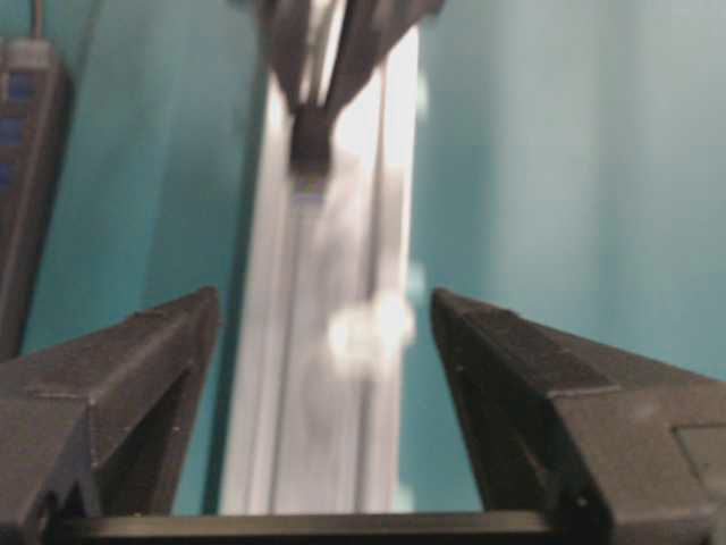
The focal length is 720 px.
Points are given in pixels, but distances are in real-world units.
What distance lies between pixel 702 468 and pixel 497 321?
5.1 centimetres

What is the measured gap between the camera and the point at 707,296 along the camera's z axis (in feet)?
0.997

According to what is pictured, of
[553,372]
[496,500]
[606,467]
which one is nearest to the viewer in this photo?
[606,467]

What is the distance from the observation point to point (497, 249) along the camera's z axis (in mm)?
306

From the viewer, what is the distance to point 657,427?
76 millimetres

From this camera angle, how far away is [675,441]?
0.244 feet

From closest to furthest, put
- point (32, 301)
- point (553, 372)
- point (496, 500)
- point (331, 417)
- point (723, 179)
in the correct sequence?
point (553, 372) → point (496, 500) → point (331, 417) → point (32, 301) → point (723, 179)

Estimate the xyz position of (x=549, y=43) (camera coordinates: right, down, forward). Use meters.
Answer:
(0.095, -0.106, 0.340)

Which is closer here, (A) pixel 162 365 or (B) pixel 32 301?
(A) pixel 162 365

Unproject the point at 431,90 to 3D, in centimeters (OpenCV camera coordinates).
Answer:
(3.8, -8.2, 32.9)

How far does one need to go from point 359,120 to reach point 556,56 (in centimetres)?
10.8

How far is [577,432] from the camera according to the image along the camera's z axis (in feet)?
0.249

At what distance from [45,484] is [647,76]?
1.098 ft

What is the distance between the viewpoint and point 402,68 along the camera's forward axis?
30.4 centimetres

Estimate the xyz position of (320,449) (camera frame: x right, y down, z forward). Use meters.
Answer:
(-0.010, 0.064, 0.256)

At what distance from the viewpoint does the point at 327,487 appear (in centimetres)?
25.2

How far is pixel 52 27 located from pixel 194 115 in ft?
0.266

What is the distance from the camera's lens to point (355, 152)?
295 millimetres

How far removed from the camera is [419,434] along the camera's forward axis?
0.281m

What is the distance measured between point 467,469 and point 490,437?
0.163 metres

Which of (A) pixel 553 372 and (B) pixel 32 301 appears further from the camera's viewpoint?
(B) pixel 32 301

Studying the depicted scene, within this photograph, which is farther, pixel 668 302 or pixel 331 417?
pixel 668 302
